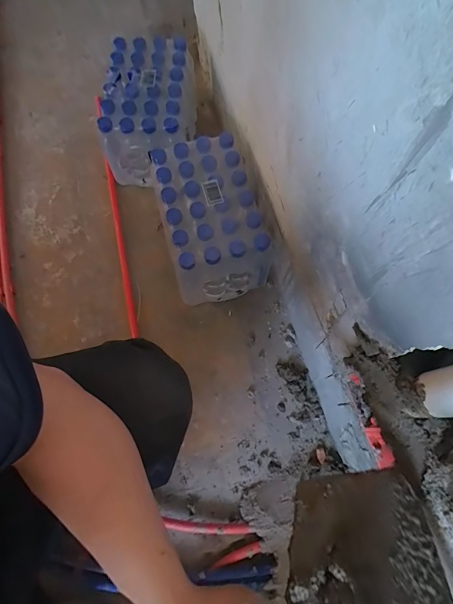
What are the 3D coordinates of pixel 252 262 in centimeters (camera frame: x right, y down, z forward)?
(5.1, -7.8, 70.1)

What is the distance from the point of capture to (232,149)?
73.9 cm

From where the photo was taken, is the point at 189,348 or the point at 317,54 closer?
the point at 317,54

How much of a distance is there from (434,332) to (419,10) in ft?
0.79

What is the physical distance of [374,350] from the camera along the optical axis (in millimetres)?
436

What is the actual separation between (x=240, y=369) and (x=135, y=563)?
48.3 centimetres

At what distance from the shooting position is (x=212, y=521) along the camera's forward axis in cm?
66.8

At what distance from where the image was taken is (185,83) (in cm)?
79.7

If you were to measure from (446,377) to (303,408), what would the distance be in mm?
428

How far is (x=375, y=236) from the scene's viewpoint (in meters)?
0.36

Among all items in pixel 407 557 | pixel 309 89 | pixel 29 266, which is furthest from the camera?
pixel 29 266

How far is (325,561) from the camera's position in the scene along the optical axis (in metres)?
0.36

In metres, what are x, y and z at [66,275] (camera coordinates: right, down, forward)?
(-0.394, -0.064, 0.862)

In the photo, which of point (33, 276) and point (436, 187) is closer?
point (436, 187)

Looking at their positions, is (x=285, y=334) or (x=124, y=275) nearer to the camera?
(x=285, y=334)

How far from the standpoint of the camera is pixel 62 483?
0.974 feet

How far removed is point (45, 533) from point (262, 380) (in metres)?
0.46

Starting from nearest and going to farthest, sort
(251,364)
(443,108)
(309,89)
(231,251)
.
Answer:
(443,108), (309,89), (231,251), (251,364)

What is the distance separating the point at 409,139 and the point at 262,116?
15.92 inches

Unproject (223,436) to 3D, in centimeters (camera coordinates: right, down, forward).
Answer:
(-0.7, 27.9, 72.8)

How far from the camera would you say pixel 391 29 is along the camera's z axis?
264mm

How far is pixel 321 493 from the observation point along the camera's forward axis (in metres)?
0.40

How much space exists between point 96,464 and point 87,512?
4.1 centimetres
